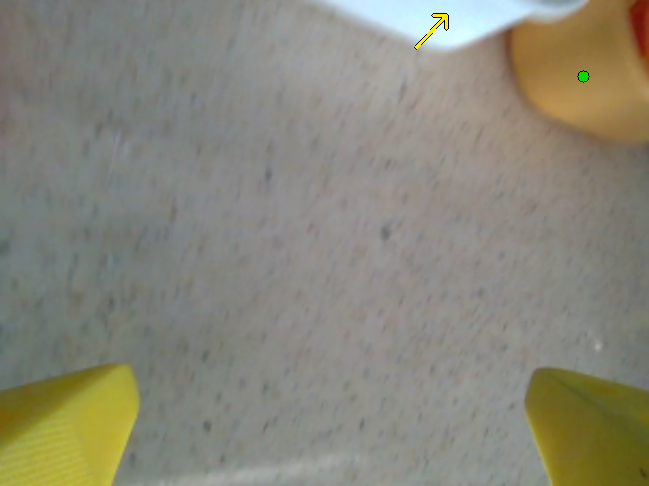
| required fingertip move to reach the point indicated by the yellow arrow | Right: 47 mm / up: 83 mm / forward: 121 mm. |
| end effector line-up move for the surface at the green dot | Right: 124 mm / up: 58 mm. |
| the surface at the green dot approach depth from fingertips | 144 mm. |
